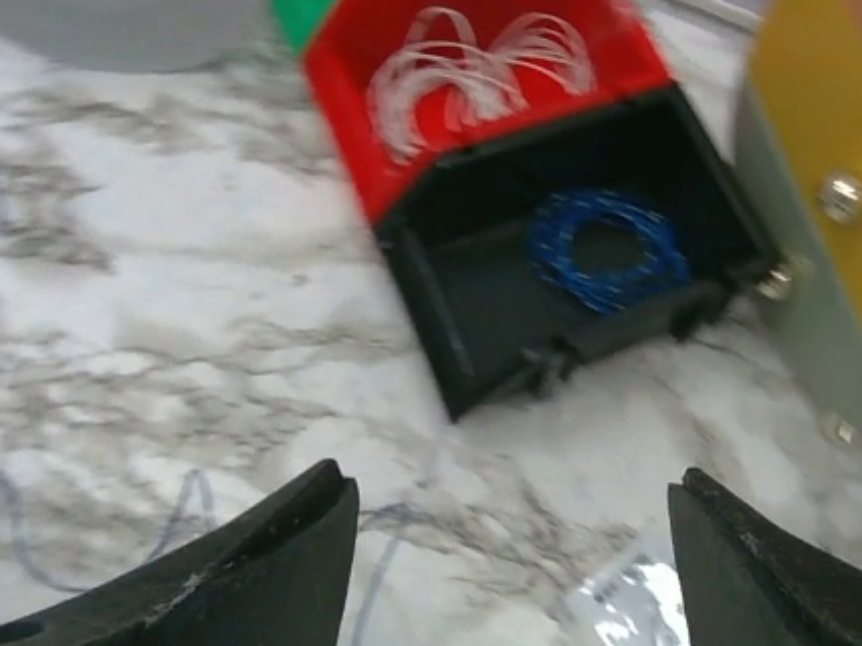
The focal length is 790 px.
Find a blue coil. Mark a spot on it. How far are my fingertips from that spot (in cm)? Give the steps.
Where the fingertips would meet: at (508, 487), depth ≈ 14.9 cm
Blue coil: at (606, 291), depth ≈ 44.9 cm
Forward = object depth - fingertip depth = 44.9 - 14.9 = 30.0 cm
Right of the fingertips ≈ 4.4 cm
Down from the fingertips ≈ -7.1 cm
Distance = sqrt(forward^2 + right^2 + down^2) = sqrt(30.0^2 + 4.4^2 + (-7.1)^2) = 31.1 cm
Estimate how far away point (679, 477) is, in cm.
43.4
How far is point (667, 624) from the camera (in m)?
0.404
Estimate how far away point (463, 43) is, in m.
0.492
